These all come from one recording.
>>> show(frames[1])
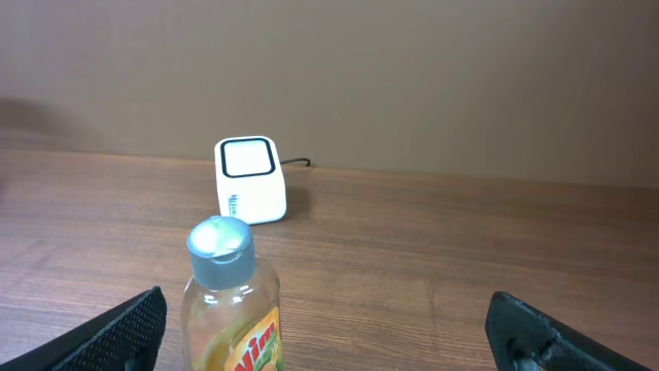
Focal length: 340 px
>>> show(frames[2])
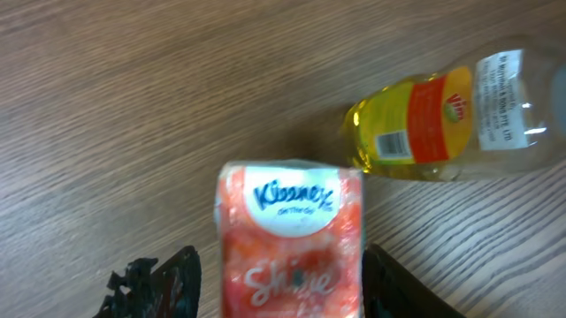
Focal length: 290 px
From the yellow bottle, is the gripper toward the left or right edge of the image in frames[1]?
right
